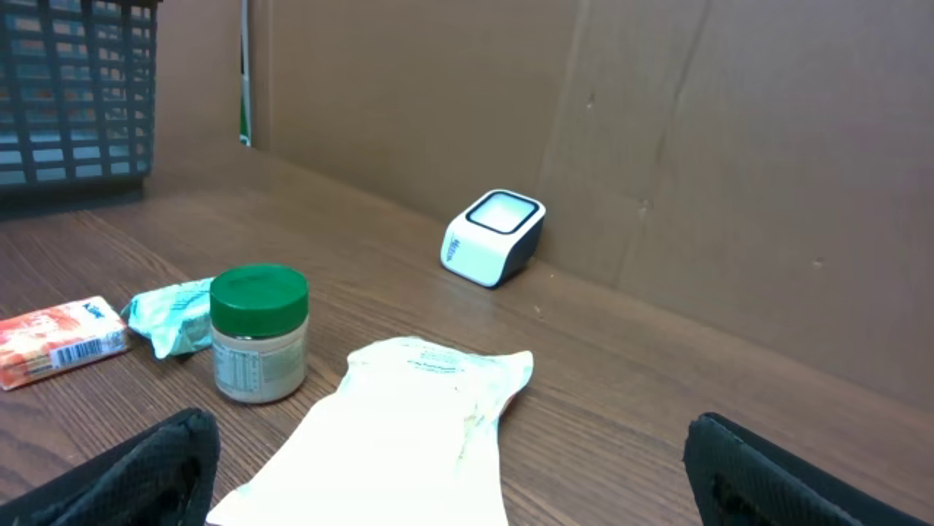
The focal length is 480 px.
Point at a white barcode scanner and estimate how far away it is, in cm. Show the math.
Pixel: (493, 233)
Edges: (457, 217), (532, 255)
Size in pixels = sqrt((532 - 457)**2 + (255 - 217)**2) = 84 px
Actual size ~ 10.8 cm
Distance from the camera = focal length * actual size / size in pixels = 480 * 10.8 / 84 = 61.7 cm
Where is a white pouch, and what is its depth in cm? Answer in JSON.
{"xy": [387, 459], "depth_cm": 29.0}
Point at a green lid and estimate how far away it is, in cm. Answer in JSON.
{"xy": [257, 291], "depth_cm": 32.8}
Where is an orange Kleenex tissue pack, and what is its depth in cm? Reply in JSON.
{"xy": [66, 335], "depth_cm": 34.1}
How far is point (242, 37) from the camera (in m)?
1.004
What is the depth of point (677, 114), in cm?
54.4
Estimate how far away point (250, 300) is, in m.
0.317
